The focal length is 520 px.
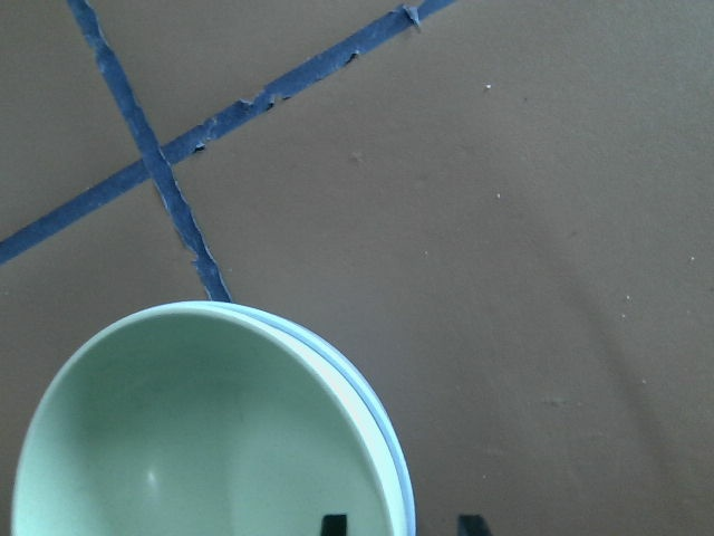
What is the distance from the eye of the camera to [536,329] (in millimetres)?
204

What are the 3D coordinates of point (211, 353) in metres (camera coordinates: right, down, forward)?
(-0.055, 0.033, 0.193)

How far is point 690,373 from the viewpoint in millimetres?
195

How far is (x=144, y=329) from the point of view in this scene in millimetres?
183

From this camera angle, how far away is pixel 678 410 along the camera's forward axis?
0.196 meters

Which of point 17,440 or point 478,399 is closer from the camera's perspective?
point 478,399

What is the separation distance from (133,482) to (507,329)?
0.518 ft

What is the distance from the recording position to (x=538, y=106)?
204 mm

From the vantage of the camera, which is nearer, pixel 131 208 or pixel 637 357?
pixel 637 357

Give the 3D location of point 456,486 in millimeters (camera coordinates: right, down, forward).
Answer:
(40, 89, 209)

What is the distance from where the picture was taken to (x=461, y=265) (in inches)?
8.21

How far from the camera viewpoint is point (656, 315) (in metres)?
0.197

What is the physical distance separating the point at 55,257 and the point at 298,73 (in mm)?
139

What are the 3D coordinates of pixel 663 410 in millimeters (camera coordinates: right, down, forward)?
(117, 55, 197)

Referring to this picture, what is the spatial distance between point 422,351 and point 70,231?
0.167 meters

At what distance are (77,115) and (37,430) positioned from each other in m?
0.138

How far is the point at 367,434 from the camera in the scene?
0.189 meters

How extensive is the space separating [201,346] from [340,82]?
4.76 inches

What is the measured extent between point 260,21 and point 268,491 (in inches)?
7.63

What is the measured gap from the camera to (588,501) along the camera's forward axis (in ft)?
0.661

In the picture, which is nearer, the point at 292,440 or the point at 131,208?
the point at 292,440
